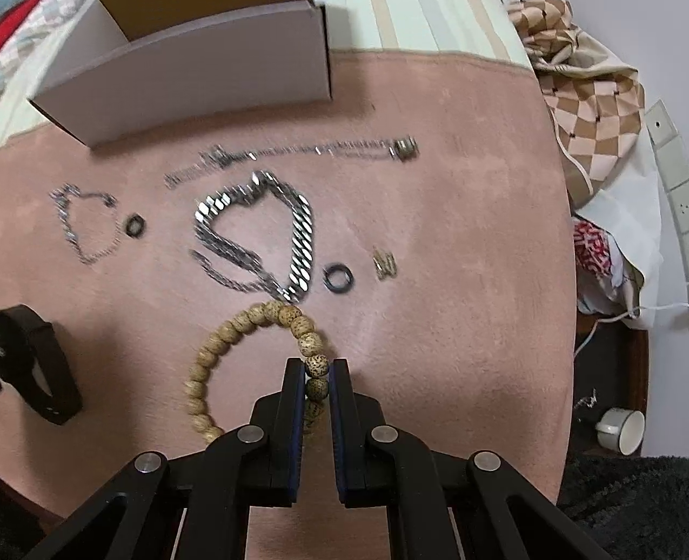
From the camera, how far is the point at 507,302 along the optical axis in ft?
0.492

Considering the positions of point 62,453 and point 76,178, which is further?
point 76,178

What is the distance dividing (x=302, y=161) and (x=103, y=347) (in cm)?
15.0

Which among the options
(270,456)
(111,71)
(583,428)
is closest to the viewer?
(270,456)

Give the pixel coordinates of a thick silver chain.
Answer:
[259, 235]

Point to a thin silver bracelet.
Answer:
(81, 225)

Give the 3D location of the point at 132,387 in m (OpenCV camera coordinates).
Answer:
(-0.110, 0.057, 0.142)

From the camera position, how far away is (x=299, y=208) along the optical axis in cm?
15.9

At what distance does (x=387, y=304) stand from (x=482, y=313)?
4.7 cm

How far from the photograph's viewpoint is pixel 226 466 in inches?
2.32

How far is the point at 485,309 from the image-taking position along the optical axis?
0.491ft

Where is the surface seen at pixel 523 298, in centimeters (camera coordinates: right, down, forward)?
(9.0, 0.9, 15.1)

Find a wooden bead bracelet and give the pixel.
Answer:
(232, 333)

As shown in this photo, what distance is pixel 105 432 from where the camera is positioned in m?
0.136

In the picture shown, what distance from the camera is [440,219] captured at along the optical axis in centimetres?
15.8

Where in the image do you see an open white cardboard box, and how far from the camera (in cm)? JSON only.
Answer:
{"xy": [211, 62], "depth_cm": 13.2}

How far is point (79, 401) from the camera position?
136mm

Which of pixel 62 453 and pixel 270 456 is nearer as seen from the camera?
pixel 270 456

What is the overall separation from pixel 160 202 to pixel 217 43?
0.302 feet

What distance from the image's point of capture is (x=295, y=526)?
12.9 cm

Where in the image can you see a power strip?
(686, 208)

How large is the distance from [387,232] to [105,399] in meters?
0.177

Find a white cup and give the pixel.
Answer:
[621, 430]
